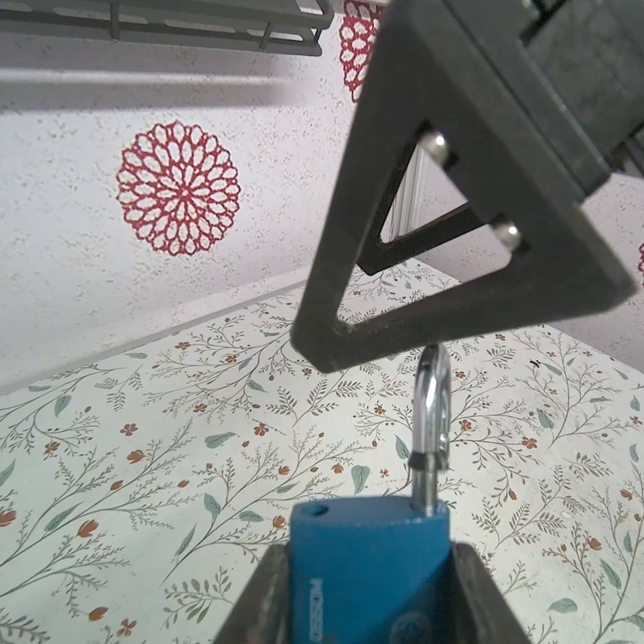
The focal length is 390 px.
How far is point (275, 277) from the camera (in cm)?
72.3
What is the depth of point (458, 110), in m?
0.068
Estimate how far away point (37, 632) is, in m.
0.283
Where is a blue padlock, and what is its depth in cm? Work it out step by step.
Position in the image: (366, 591)
Endpoints: (292, 515), (450, 515)
Span in pixels = 450 − 292 = 158 px
True span ≈ 3.5 cm
Depth = focal length × true span ÷ span in pixels = 390 × 3.5 ÷ 158 = 8.6 cm
